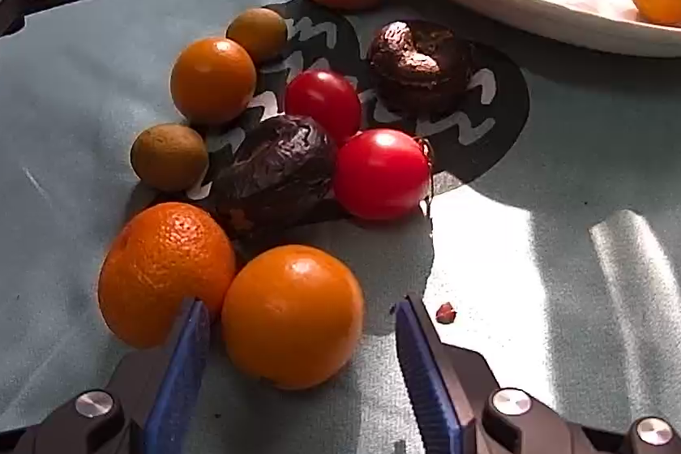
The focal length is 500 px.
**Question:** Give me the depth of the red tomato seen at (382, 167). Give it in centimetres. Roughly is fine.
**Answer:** 15 centimetres

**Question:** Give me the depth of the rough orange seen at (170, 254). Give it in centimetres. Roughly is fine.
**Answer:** 13 centimetres

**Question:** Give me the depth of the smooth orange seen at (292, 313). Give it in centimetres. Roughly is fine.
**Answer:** 12 centimetres

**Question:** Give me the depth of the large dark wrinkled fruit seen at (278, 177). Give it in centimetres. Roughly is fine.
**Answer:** 15 centimetres

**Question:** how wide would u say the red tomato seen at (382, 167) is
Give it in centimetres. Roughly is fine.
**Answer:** 3 centimetres

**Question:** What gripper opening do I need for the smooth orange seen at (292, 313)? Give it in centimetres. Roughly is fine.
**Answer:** 4 centimetres

